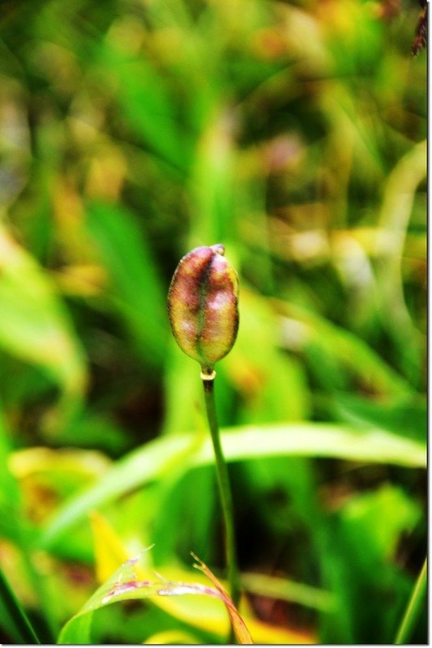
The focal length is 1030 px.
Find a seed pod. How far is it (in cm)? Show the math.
Location: (203, 305)
Edge pixels: (205, 245), (205, 373)
Apparent size = 373 - 245 = 128 px
Real size ≈ 1.8 cm
Distance = focal length * real size / apparent size = 1030 * 1.8 / 128 = 14.5 cm
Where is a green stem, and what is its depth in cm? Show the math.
Location: (224, 492)
Edge pixels: (207, 379), (237, 606)
Apparent size = sqrt((237 - 207)^2 + (606 - 379)^2) = 229 px
Real size ≈ 3.6 cm
Distance = focal length * real size / apparent size = 1030 * 3.6 / 229 = 16.2 cm
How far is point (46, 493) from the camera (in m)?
0.261
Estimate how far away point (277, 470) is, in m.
0.262
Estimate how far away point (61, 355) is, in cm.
28.3
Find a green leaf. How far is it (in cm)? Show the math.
Location: (235, 449)
Edge pixels: (47, 526), (423, 445)
Apparent size = sqrt((423 - 47)^2 + (526 - 445)^2) = 385 px
Real size ≈ 8.5 cm
Distance = focal length * real size / apparent size = 1030 * 8.5 / 385 = 22.7 cm
